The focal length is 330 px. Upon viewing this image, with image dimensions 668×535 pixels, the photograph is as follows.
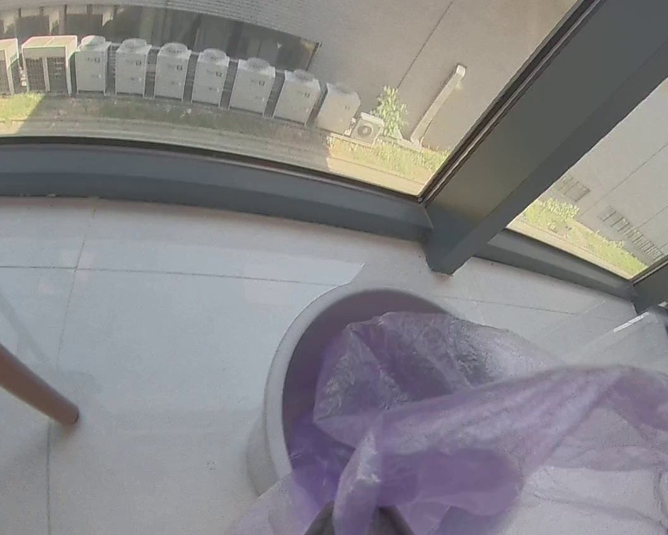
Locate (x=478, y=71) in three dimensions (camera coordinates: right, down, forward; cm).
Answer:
(24.5, -35.3, 51.9)

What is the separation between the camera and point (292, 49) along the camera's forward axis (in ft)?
1.56

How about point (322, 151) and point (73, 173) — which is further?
point (322, 151)

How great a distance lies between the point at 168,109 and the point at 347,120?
0.30 metres

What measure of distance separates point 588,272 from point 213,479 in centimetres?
135.0

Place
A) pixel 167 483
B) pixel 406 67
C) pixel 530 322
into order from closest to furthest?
pixel 167 483 < pixel 406 67 < pixel 530 322

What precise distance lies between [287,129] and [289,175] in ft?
0.27

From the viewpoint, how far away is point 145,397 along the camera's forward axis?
340 millimetres

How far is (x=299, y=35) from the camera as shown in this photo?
46.1 centimetres

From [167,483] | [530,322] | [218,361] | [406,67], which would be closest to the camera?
[167,483]

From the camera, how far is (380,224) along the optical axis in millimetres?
663

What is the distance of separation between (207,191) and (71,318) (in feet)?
0.93

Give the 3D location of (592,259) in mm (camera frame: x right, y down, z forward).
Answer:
(1011, -73, 1093)

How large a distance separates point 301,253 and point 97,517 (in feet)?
1.57

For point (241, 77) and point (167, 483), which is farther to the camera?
point (241, 77)

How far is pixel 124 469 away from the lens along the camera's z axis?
28.2 centimetres

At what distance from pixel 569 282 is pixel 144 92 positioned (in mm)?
1310

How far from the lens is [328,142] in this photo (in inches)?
24.11

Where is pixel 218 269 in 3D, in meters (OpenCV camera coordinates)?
(-0.175, -0.001, 0.489)

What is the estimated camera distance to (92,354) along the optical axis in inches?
13.49

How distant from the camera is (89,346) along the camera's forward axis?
1.137 feet

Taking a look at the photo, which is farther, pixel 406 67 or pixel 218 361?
pixel 406 67

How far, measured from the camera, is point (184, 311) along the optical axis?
42.7 centimetres
